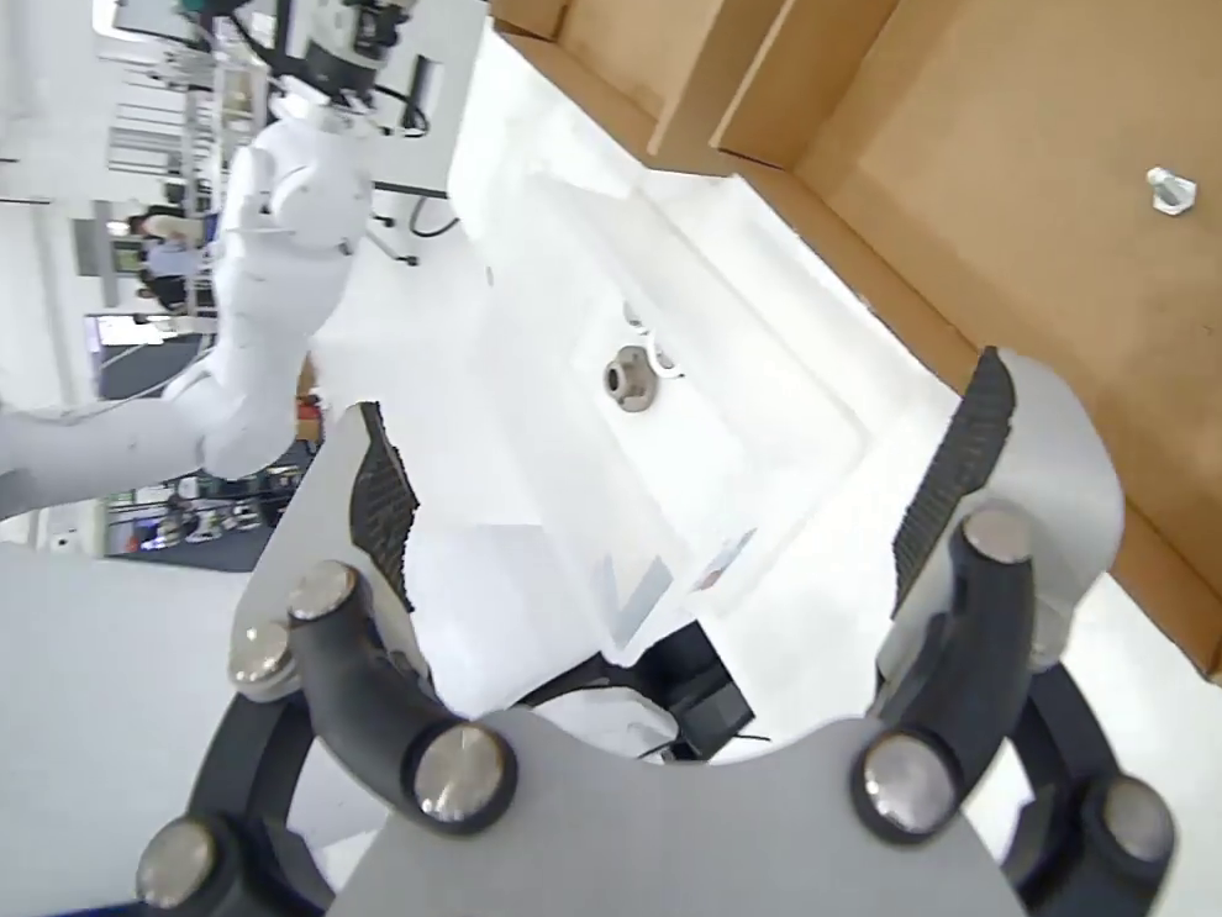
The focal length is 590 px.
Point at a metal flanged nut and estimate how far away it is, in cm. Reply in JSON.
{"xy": [625, 383], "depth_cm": 47.8}
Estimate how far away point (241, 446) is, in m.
0.615
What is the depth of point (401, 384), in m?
2.945
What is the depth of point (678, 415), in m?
0.468
